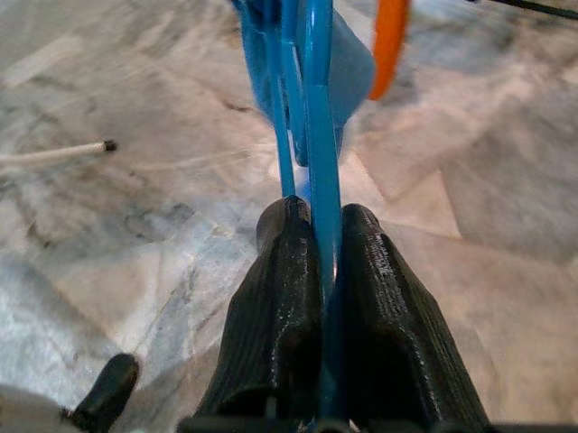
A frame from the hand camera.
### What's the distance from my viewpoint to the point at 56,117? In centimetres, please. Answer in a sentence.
That's 98.9 cm.

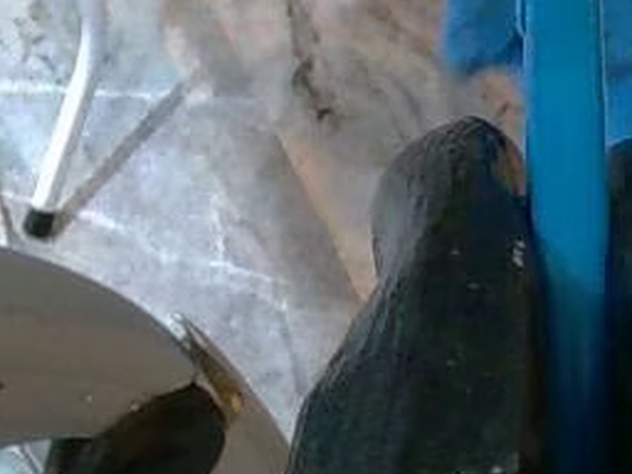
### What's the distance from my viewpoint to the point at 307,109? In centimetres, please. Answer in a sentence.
That's 101.2 cm.

